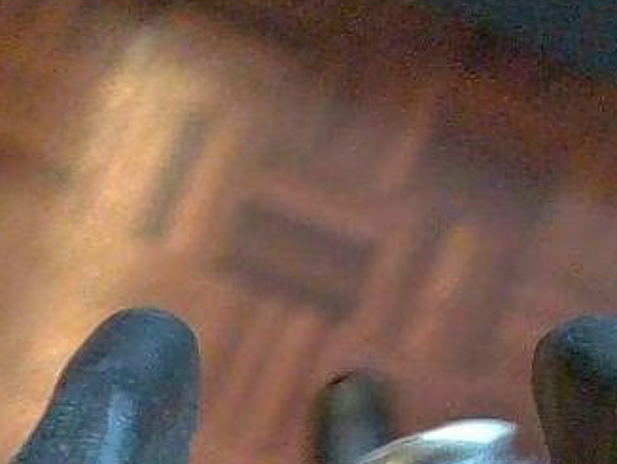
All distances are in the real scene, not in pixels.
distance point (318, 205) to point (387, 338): 13 centimeters
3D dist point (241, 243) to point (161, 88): 15 centimeters
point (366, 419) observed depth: 61 centimeters
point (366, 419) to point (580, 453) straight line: 53 centimeters
